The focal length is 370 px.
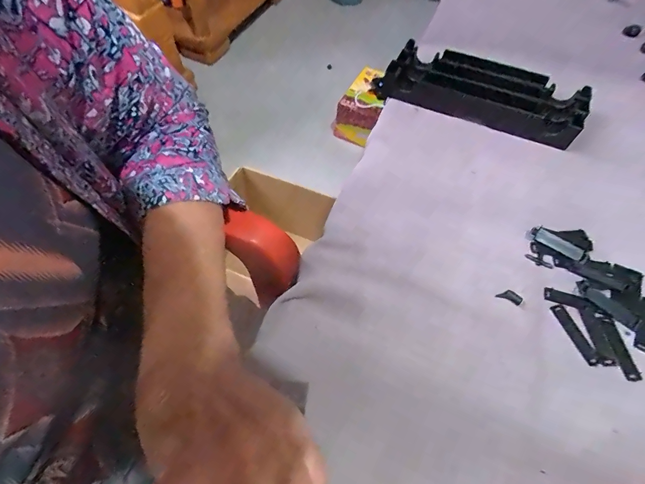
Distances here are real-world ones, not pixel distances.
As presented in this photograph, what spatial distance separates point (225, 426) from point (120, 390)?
0.113m

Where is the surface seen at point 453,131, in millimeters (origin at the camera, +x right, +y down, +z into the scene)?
(139, -117, 398)

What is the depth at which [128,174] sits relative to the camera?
0.286m

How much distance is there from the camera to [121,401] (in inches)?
9.62

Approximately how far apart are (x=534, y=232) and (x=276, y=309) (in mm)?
224

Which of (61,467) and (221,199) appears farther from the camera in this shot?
(221,199)

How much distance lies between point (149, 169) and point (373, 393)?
8.96 inches

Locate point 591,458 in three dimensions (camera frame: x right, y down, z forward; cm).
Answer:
(16.3, 13.1, 22.6)

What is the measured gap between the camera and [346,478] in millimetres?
235

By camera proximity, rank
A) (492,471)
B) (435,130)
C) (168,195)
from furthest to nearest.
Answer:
(435,130), (168,195), (492,471)

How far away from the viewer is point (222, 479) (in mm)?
157

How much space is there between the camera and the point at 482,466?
226 millimetres

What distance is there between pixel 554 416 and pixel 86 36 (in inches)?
14.25

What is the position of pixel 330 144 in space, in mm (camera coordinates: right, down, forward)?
(24, -304, 1173)

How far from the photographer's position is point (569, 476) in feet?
0.722

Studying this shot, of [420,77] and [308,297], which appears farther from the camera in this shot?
[420,77]

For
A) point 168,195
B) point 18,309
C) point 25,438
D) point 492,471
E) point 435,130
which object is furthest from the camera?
point 435,130

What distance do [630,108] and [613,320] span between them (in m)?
0.305

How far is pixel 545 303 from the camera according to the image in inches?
11.28

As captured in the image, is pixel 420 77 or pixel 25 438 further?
pixel 420 77

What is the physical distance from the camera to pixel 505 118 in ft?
1.267

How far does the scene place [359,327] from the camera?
266mm

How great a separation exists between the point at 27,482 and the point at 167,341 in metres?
0.096
